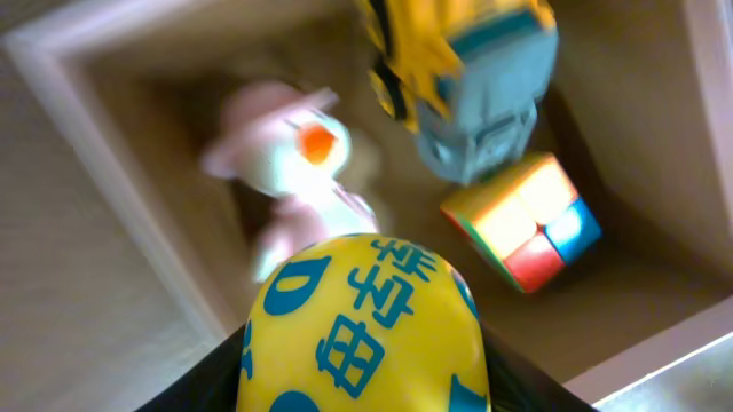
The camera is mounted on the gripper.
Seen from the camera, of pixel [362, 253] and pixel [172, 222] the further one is pixel [172, 222].
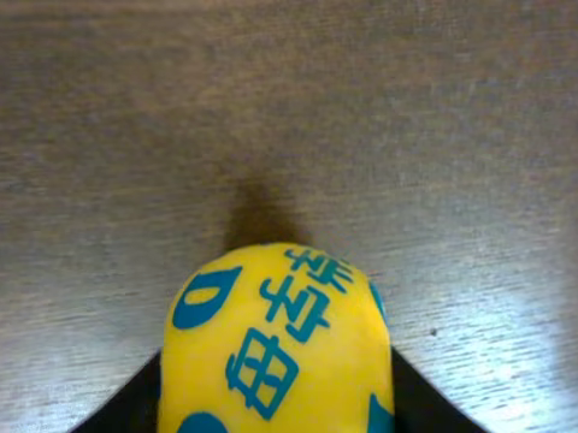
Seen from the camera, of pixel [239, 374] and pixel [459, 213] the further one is pixel [459, 213].
